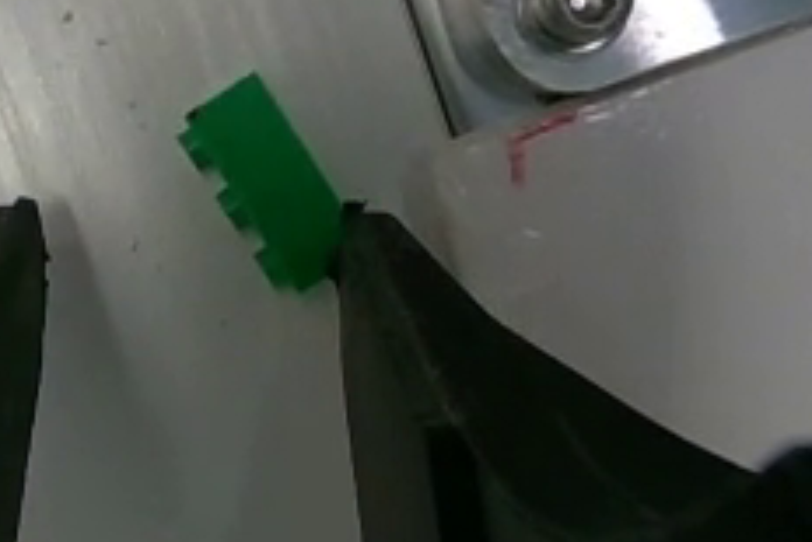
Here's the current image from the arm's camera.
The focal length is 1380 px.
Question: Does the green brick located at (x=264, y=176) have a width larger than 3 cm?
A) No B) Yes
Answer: A

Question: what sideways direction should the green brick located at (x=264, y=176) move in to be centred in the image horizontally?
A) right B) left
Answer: A

